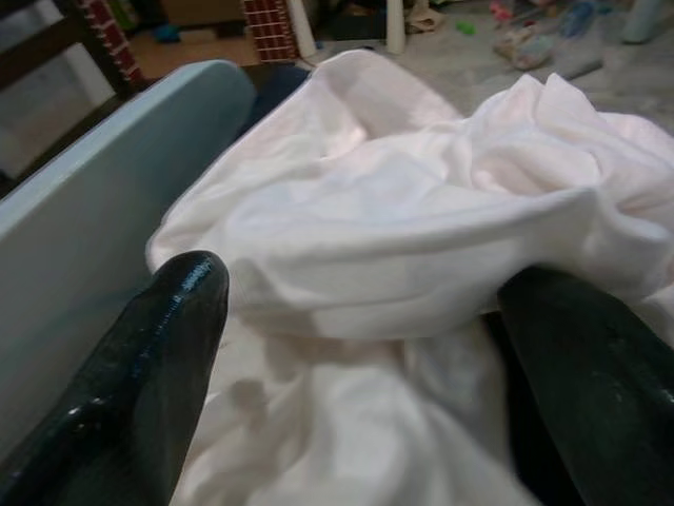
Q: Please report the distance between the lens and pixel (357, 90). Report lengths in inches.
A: 9.5 inches.
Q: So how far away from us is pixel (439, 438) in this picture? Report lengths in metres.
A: 0.110 metres.
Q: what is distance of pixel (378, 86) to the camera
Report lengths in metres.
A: 0.239 metres.
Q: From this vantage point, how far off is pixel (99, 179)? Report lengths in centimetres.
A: 24.8 centimetres.
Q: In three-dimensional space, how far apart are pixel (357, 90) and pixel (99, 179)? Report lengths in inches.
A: 6.3 inches.
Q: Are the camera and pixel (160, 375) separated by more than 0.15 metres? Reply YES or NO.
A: NO.
